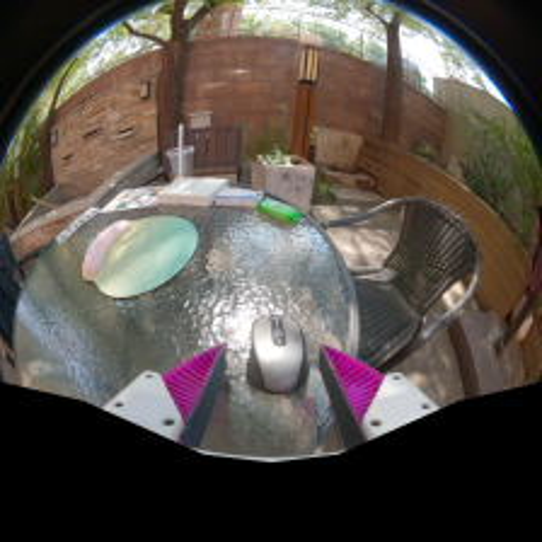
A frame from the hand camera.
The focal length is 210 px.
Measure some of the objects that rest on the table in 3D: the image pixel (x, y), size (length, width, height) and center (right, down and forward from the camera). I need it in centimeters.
- silver computer mouse: [279, 364], [7.6, 5.8, 3.4], [0.8, 8.7, 20.2] cm

